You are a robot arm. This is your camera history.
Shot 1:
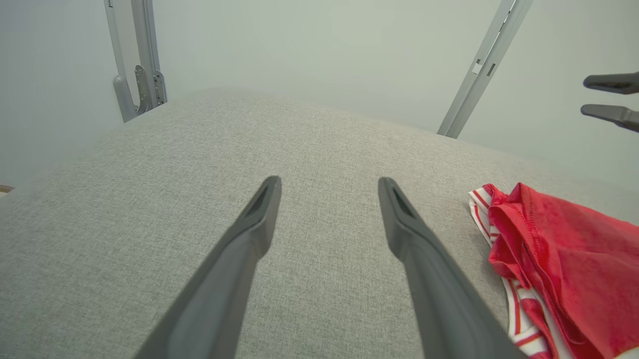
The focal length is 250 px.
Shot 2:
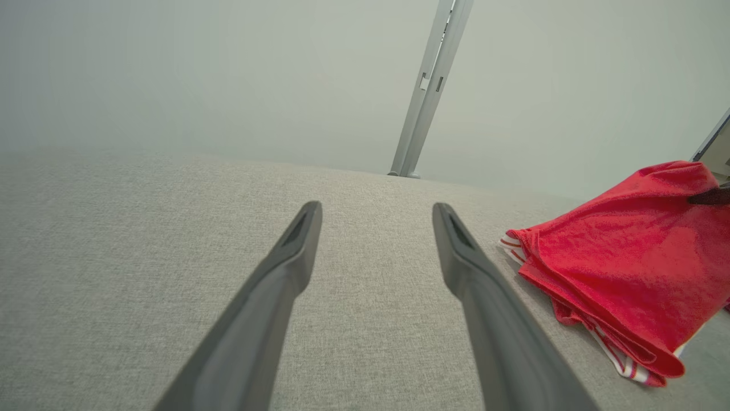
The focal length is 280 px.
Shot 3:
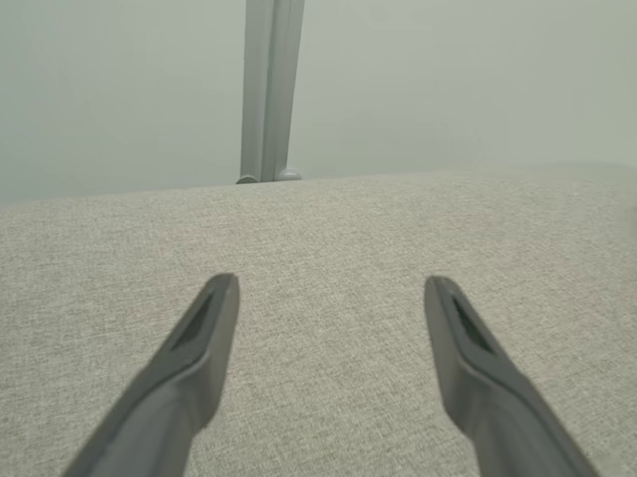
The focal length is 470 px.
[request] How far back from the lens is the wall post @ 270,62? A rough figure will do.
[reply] 61 cm
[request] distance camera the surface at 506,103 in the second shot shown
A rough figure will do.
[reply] 71 cm
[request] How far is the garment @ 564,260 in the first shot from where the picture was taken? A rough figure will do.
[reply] 20 cm
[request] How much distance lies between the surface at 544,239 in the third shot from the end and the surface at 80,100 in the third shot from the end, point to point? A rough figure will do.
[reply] 93 cm
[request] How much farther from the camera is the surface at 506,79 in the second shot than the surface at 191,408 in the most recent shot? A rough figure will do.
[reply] 60 cm
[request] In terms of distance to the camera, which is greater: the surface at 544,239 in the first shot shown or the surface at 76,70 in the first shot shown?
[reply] The surface at 76,70 in the first shot shown
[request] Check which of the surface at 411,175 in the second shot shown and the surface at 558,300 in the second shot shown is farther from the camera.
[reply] The surface at 411,175 in the second shot shown
